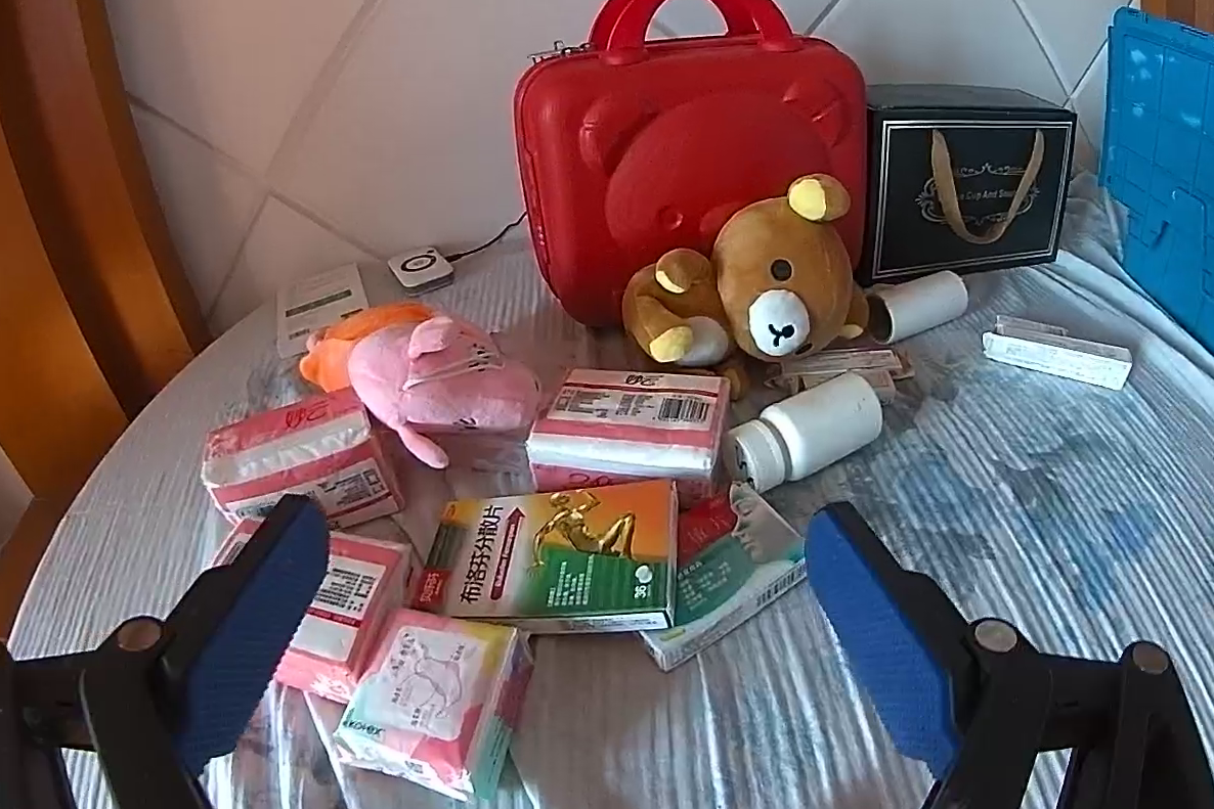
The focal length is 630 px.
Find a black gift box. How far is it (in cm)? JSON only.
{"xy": [953, 151], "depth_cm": 48.7}
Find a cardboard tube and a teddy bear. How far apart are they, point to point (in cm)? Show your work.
Cardboard tube: pixel (902, 308), depth ≈ 46.3 cm
Teddy bear: pixel (771, 295), depth ≈ 39.5 cm
Difference across the image ≈ 14.4 cm
Depth difference = 46.3 - 39.5 = 6.8 cm
Straight-line distance = √(difference across the image² + depth difference²) = √(14.4² + 6.8²) = 15.9 cm
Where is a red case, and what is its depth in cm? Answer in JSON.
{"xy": [646, 142], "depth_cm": 44.5}
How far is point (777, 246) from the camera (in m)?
0.400
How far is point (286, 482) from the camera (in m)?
0.347
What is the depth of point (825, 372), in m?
0.440
